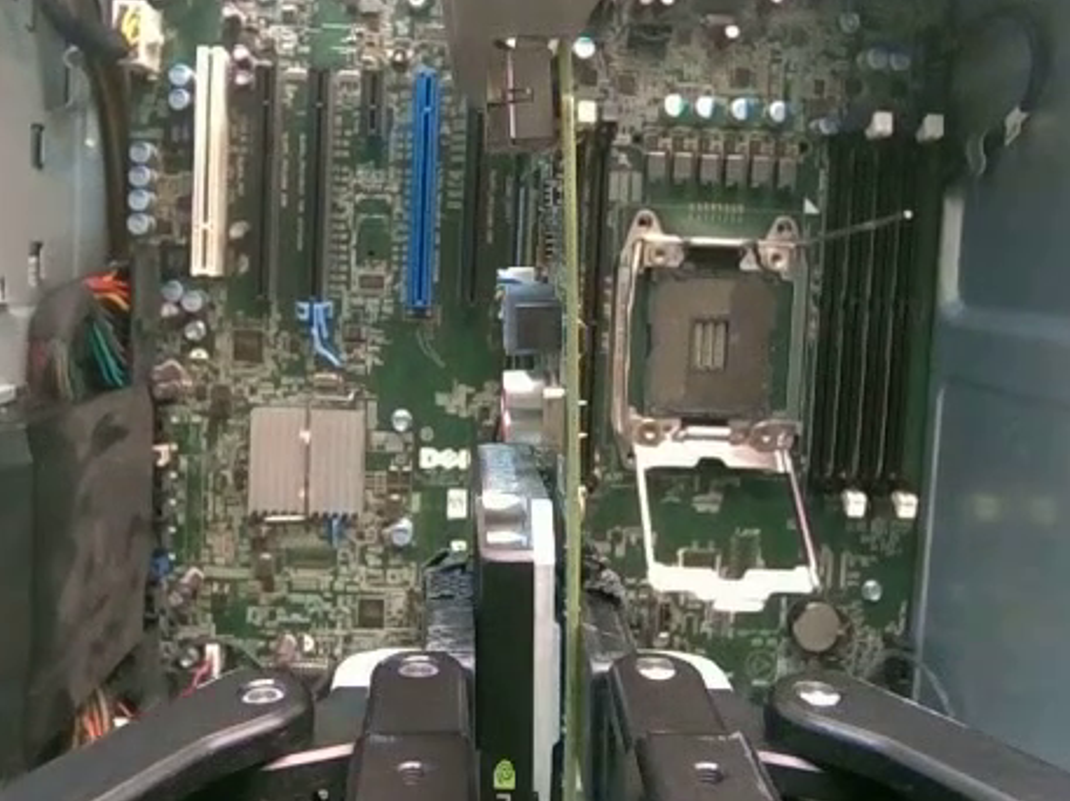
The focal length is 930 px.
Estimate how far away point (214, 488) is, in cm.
36.7
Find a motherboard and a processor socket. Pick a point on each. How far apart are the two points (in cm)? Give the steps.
Motherboard: pixel (338, 352), depth: about 36.5 cm
Processor socket: pixel (708, 343), depth: about 36.7 cm
Gap in the image plane: about 14.7 cm
Depth gap = 36.7 - 36.5 = 0.2 cm
Total distance = sqrt(gap in the image plane^2 + depth gap^2) = sqrt(14.7^2 + 0.2^2) = 14.7 cm
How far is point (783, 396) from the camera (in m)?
0.371
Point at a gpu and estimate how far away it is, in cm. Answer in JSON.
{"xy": [523, 607], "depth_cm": 12.3}
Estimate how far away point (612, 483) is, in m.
0.369
